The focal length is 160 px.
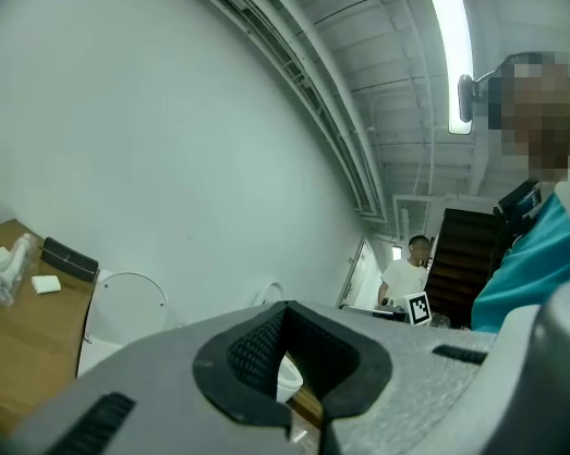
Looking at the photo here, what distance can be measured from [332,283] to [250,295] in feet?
5.31

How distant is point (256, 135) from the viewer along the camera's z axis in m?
1.16

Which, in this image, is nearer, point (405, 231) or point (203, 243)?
point (203, 243)

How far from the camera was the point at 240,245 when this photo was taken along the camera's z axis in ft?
4.03

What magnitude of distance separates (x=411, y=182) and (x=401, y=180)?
5.66 inches

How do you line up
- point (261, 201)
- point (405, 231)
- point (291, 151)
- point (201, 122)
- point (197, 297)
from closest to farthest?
point (201, 122), point (197, 297), point (261, 201), point (291, 151), point (405, 231)

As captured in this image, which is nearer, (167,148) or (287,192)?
(167,148)

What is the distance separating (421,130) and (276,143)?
1.55m

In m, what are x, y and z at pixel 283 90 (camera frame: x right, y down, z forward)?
(-0.006, -1.262, 1.251)

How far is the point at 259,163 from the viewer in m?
1.23

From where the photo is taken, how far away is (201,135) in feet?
2.88

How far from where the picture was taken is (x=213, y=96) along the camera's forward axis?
0.86m

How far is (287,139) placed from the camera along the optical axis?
1380mm

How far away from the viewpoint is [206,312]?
1095 mm

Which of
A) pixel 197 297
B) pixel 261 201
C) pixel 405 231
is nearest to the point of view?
pixel 197 297

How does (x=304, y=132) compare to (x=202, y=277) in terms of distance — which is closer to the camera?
(x=202, y=277)

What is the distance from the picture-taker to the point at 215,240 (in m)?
1.07

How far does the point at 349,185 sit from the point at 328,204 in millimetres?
680

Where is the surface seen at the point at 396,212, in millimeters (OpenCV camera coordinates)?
(1733, -220, 2292)

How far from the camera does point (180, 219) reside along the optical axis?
0.89 meters

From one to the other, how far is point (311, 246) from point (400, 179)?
5.339 feet

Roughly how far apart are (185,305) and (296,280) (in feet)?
3.86

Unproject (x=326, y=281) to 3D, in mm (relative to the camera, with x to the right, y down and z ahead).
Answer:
(615, 805, 2361)
